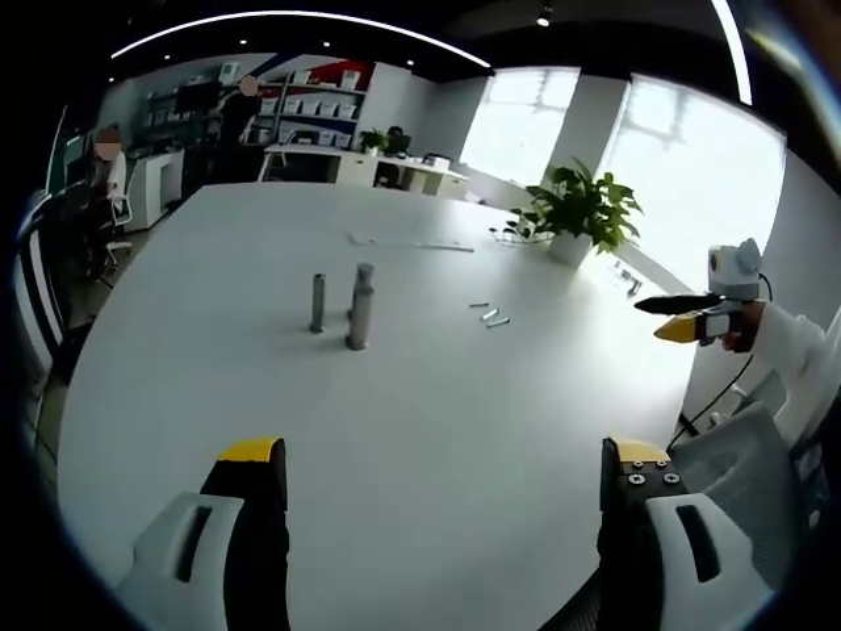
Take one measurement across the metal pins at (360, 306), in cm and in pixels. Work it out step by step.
Physical span ≈ 9.2 cm
Edges: (355, 350), (366, 263)
Span in the image = √((366 - 355)² + (350 - 263)²) = 88 px
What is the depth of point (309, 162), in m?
3.452
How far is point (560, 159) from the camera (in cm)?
242.6
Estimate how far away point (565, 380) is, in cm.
33.4
